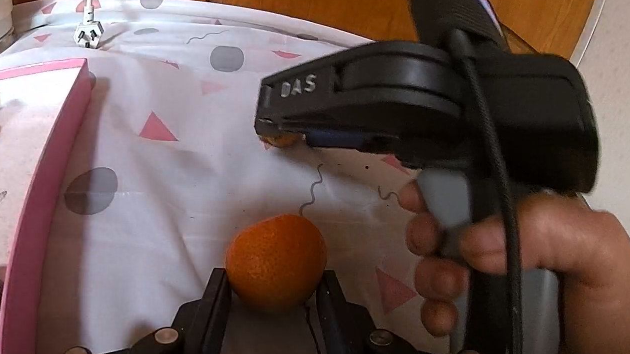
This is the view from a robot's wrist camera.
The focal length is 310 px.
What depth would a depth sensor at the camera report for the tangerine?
about 10.4 cm
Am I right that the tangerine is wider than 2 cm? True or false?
true
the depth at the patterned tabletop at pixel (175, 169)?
about 16.5 cm
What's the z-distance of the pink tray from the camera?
about 10.2 cm
